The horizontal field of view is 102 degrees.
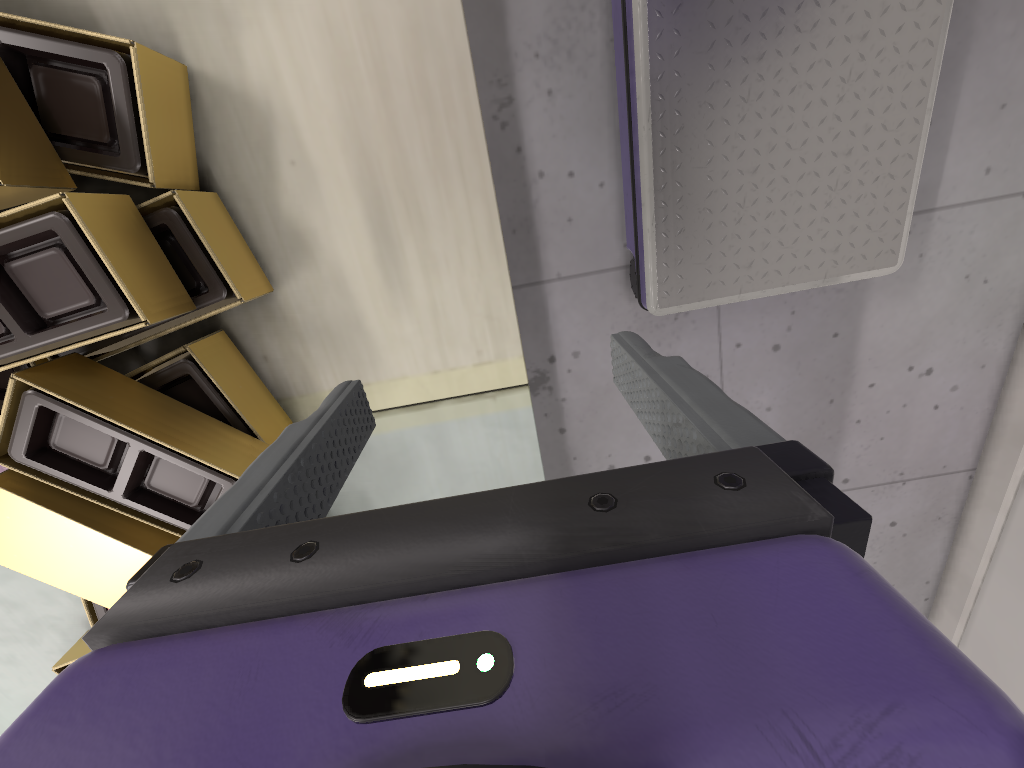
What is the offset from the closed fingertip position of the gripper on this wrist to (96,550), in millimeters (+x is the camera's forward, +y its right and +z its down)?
(57, -234, 99)

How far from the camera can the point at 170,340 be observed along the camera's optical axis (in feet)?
0.866

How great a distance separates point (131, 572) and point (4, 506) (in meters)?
0.072

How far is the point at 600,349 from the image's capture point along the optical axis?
1071 millimetres

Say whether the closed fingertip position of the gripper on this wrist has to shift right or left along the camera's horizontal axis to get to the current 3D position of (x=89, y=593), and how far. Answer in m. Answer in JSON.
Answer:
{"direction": "left", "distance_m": 0.251}

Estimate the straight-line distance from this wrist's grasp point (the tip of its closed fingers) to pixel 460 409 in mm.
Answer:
110

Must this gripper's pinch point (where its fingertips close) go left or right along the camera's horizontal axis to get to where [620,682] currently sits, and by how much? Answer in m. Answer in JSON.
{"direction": "right", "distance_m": 0.021}

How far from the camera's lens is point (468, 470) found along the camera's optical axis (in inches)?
12.25

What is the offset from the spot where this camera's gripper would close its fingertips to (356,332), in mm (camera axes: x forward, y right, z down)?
(81, -90, -32)

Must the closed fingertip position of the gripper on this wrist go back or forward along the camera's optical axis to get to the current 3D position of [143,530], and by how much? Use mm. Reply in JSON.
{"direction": "forward", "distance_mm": 67}

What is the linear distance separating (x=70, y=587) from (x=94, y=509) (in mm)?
56

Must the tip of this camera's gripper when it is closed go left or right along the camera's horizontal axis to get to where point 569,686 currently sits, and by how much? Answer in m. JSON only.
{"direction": "right", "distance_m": 0.016}

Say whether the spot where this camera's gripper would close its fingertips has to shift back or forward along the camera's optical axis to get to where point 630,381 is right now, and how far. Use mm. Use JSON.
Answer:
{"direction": "back", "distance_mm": 27}

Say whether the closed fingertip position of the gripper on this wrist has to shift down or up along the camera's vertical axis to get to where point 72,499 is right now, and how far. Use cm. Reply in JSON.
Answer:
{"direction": "down", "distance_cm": 6.9}

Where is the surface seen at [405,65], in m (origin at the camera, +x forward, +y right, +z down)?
(0.213, -0.055, -0.165)

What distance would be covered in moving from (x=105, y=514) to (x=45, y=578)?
0.185 ft

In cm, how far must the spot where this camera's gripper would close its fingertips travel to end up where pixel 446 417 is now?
11.6

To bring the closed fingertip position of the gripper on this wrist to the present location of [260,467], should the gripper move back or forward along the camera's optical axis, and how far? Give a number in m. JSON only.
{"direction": "back", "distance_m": 0.064}

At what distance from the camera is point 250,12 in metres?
0.202

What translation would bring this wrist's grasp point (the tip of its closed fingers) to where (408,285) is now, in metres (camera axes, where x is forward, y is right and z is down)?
(0.071, -0.054, -0.060)
